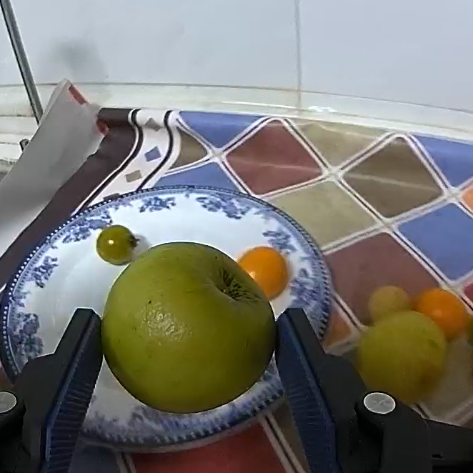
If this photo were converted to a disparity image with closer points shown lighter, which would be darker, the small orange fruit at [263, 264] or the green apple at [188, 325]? the small orange fruit
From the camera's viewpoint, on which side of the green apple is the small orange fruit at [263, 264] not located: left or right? left
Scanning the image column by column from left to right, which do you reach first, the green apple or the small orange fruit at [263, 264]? the green apple
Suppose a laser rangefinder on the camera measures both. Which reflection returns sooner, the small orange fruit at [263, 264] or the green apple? the green apple
